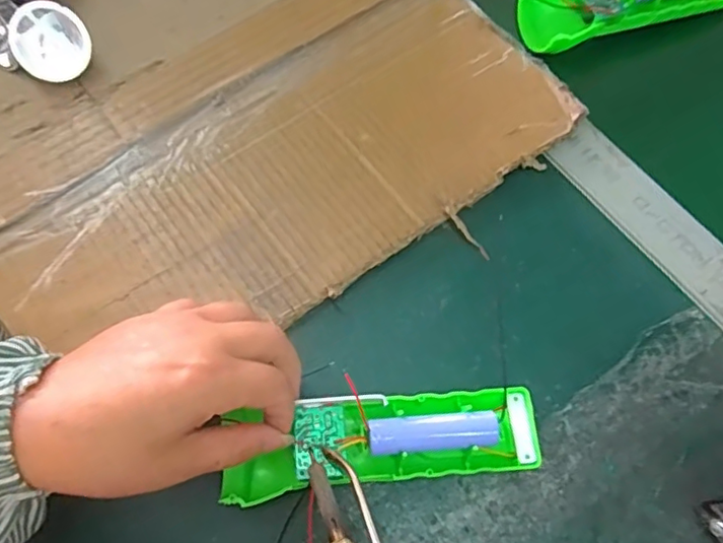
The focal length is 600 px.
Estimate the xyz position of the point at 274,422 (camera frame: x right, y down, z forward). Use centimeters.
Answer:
(-4.1, 7.2, 27.8)

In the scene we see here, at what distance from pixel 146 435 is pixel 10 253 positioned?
19.3 centimetres

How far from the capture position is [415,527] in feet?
0.98

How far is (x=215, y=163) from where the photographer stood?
0.38 meters

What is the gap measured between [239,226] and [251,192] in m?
0.02

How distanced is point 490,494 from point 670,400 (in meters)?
0.12

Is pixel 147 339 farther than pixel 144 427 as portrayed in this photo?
Yes

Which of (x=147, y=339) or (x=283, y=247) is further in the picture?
(x=283, y=247)

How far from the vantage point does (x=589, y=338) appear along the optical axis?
343 mm

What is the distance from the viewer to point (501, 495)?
0.30 meters

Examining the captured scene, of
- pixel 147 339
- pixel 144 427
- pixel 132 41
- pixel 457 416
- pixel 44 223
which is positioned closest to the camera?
pixel 144 427

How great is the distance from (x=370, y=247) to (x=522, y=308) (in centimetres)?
9.7

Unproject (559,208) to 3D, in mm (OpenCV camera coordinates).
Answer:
(124, -39, 377)

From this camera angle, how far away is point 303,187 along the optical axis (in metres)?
0.37

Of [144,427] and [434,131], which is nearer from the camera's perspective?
[144,427]

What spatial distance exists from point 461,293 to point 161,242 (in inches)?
7.11

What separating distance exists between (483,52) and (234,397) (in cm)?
29.8

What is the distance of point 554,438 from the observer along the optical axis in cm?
31.6

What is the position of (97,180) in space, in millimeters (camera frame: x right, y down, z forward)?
(-161, -55, 370)

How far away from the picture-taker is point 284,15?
0.42m

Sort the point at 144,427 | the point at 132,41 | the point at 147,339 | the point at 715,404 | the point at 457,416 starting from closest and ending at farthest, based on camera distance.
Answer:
the point at 144,427
the point at 147,339
the point at 457,416
the point at 715,404
the point at 132,41

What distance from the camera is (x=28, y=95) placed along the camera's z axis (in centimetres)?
39.1

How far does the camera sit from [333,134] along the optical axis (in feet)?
1.28
